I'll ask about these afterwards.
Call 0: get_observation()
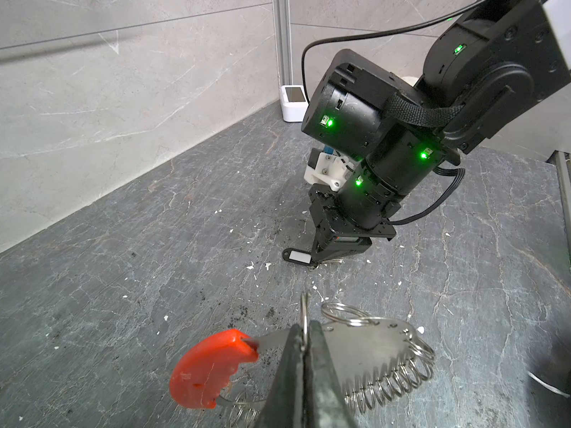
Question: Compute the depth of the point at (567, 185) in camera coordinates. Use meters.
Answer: ~0.400 meters

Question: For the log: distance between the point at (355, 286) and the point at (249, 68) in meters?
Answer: ~0.630 meters

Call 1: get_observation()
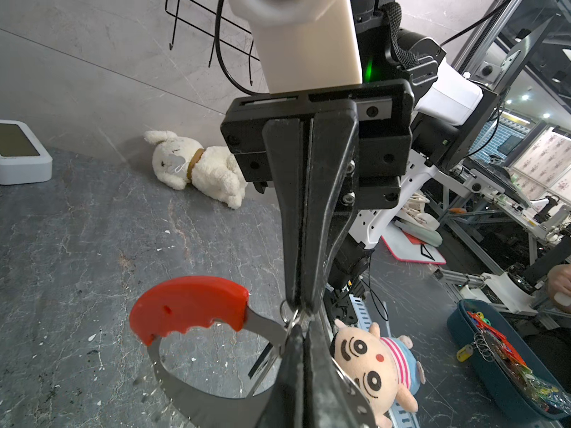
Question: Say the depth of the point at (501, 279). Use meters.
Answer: ~0.818 meters

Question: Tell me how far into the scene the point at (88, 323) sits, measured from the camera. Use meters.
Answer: ~0.358 meters

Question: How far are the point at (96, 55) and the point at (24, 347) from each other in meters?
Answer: ~0.519 meters

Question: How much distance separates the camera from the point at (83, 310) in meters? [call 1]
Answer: ~0.368 meters

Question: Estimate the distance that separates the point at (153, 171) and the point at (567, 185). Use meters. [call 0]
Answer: ~0.817 meters

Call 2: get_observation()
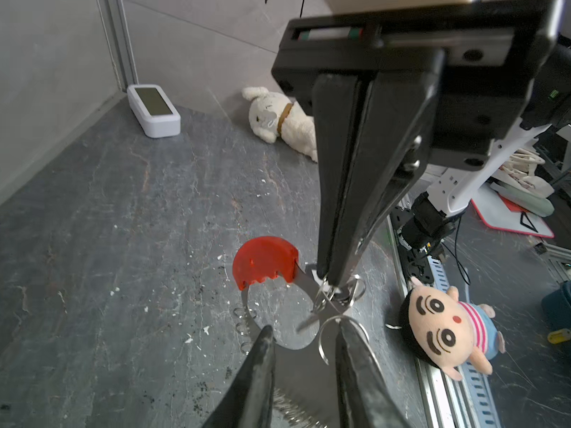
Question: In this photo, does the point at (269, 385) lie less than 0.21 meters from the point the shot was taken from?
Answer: Yes

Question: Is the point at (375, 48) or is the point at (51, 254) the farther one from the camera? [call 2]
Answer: The point at (51, 254)

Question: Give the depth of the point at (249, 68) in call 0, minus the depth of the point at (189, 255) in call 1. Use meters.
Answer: 0.177 meters

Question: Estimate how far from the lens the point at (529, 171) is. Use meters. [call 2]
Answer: ~0.749 meters

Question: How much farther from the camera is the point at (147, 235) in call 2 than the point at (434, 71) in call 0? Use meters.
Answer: 0.281 meters

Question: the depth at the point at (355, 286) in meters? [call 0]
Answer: ~0.312 meters

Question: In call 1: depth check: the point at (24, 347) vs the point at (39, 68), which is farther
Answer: The point at (39, 68)

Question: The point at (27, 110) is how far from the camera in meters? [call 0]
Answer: ~0.391 meters

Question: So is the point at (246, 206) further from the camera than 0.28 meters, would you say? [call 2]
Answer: Yes

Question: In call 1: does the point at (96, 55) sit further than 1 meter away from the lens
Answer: No

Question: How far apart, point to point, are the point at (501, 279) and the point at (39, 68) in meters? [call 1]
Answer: ~1.428 meters

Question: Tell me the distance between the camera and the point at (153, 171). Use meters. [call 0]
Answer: ~0.535 meters

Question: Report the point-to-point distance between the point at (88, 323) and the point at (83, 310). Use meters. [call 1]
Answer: ~0.021 meters

